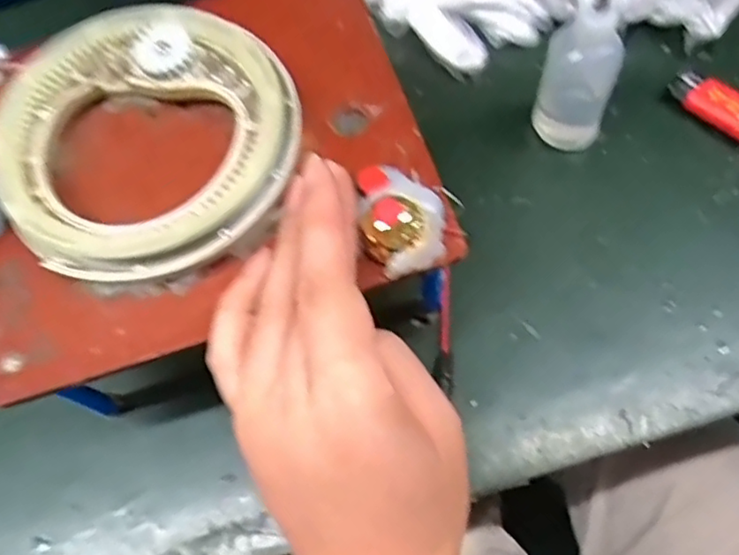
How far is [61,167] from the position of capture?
290mm

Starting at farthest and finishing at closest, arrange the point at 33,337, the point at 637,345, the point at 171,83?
1. the point at 637,345
2. the point at 171,83
3. the point at 33,337

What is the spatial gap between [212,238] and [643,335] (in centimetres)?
22.4

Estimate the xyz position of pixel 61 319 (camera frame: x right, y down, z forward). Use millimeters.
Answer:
(-126, 17, 259)

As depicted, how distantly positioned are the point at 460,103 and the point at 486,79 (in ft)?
0.07

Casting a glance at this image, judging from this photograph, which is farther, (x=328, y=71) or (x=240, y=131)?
(x=328, y=71)

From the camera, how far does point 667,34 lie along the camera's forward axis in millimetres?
389

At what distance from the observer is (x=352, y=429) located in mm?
200

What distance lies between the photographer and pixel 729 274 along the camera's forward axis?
33.3 centimetres

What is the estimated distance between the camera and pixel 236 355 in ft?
0.78

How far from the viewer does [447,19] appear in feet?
1.32

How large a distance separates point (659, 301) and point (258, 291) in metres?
0.22

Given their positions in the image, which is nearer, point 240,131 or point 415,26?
point 240,131

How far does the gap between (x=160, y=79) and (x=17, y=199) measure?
80 millimetres

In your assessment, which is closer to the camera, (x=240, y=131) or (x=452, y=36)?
(x=240, y=131)

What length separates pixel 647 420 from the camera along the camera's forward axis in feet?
1.01

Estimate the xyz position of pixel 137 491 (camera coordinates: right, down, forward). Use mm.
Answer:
(-118, 108, 319)

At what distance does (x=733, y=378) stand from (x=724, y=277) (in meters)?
0.06

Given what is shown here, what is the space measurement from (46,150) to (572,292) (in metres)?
0.27

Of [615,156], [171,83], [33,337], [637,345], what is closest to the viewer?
[33,337]

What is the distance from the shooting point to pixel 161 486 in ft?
1.04

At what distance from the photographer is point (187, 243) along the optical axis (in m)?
0.25

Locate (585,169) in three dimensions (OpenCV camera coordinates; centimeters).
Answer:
(12.9, -6.4, 37.0)
